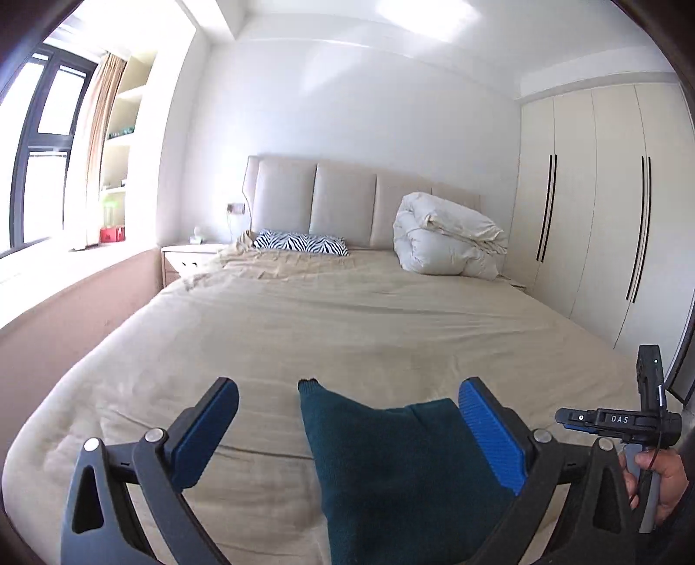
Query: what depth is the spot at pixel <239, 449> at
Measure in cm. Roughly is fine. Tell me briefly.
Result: 29 centimetres from the camera.
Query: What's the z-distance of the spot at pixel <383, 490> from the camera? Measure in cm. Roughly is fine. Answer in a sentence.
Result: The depth is 23 centimetres.
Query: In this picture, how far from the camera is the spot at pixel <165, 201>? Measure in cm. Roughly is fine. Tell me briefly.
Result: Close to 155 centimetres.
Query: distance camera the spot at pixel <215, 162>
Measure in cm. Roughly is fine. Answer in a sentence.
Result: The spot at pixel <215, 162> sits about 172 centimetres away.
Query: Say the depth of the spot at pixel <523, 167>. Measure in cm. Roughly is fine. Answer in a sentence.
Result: I'd estimate 190 centimetres.
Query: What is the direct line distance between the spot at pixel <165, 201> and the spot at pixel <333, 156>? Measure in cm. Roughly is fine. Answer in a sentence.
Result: That's roughly 133 centimetres.
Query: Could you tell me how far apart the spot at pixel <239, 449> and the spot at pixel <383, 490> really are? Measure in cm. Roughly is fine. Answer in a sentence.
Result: I get 19 centimetres.
